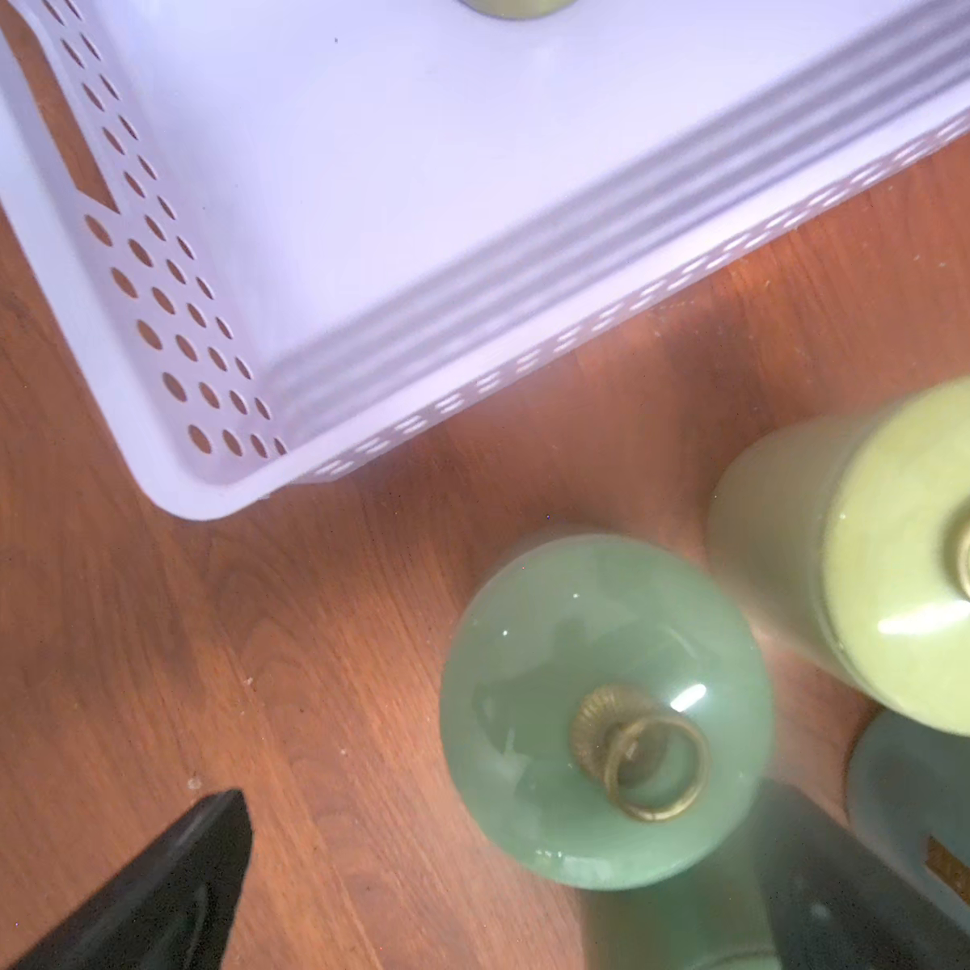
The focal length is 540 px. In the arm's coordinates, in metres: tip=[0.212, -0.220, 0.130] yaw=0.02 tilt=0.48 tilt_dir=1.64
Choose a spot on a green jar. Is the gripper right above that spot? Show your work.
Green jar: pixel (605, 685)
Going straight down, the gripper lands at: (508, 740)
Error right in the picture ~ 0.021 m
Error up in the picture ~ 0.012 m
Picture right, in the arm's axes = (cos(yaw), sin(yaw)) = (cos(0.02), sin(0.02)) = (1.000, 0.020)
Picture up, in the arm's axes = (-sin(yaw), cos(yaw)) = (-0.020, 1.000)
Move = error right * picture right + error up * picture up = 0.021 * (1.000, 0.020) + 0.012 * (-0.020, 1.000) = (0.021, 0.012) m
Target = tip + move = (0.212, -0.220) + (0.021, 0.012) = (0.233, -0.208) m
Length of the move = sqrt(0.021**2 + 0.012**2) = 0.024 m
Lined up (within 0.02 m)? 0.024 >= 0.02, so no
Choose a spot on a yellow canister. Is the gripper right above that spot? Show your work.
Yellow canister: pixel (944, 540)
Going straight down, the gripper lands at: (508, 740)
Error right in the picture ~ 0.095 m
Error up in the picture ~ 0.041 m
Picture right, in the arm's axes = (cos(yaw), sin(yaw)) = (cos(0.02), sin(0.02)) = (1.000, 0.020)
Picture up, in the arm's axes = (-sin(yaw), cos(yaw)) = (-0.020, 1.000)
Move = error right * picture right + error up * picture up = 0.095 * (1.000, 0.020) + 0.041 * (-0.020, 1.000) = (0.094, 0.043) m
Target = tip + move = (0.212, -0.220) + (0.094, 0.043) = (0.306, -0.177) m
Length of the move = sqrt(0.094**2 + 0.043**2) = 0.103 m
Lined up (within 0.02 m)? 0.103 >= 0.02, so no
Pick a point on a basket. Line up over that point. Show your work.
Basket: pixel (411, 187)
Going straight down, the gripper lands at: (508, 740)
Error right in the picture ~ -0.038 m
Error up in the picture ~ 0.166 m
Picture right, in the arm's axes = (cos(yaw), sin(yaw)) = (cos(0.02), sin(0.02)) = (1.000, 0.020)
Picture up, in the arm's axes = (-sin(yaw), cos(yaw)) = (-0.020, 1.000)
Move = error right * picture right + error up * picture up = -0.038 * (1.000, 0.020) + 0.166 * (-0.020, 1.000) = (-0.041, 0.165) m
Target = tip + move = (0.212, -0.220) + (-0.041, 0.165) = (0.171, -0.055) m
Length of the move = sqrt((-0.041)**2 + 0.165**2) = 0.170 m
Lined up to begin with (within 0.02 m)? 0.170 >= 0.02, so no
